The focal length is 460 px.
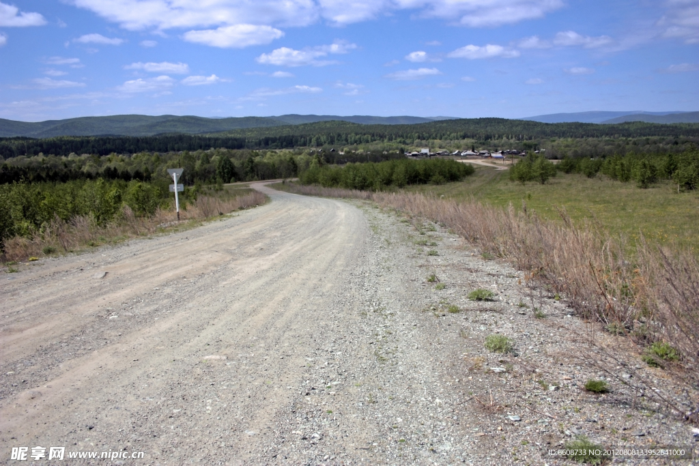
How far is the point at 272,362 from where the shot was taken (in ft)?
15.4

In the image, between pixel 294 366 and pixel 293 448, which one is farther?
pixel 294 366

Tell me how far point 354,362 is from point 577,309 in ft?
10.6

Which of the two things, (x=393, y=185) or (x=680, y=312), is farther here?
(x=393, y=185)

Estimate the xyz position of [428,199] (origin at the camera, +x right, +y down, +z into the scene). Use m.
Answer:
(3.64, -1.55, 21.41)

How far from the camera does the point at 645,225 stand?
20078 mm

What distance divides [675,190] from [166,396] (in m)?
44.5

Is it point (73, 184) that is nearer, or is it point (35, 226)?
point (35, 226)

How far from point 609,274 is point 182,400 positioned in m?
5.36

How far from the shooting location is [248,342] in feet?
17.2

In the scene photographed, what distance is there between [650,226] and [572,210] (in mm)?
8979

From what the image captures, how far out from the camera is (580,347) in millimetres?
4855

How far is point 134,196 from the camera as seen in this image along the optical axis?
21531 millimetres

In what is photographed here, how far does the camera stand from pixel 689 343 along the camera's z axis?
4098mm

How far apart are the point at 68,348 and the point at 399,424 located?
12.0 ft

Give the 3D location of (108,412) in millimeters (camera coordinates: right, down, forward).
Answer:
(-1915, 1429, 3688)

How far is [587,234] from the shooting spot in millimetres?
7000

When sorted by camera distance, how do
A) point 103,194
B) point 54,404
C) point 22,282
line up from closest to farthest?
1. point 54,404
2. point 22,282
3. point 103,194

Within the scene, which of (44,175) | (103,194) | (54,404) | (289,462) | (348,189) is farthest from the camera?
(348,189)

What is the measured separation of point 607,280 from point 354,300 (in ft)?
11.4

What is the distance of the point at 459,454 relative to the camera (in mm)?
3199

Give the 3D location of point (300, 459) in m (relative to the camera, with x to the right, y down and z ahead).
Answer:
(-0.33, 1.54, 3.16)

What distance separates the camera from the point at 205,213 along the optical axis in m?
23.3
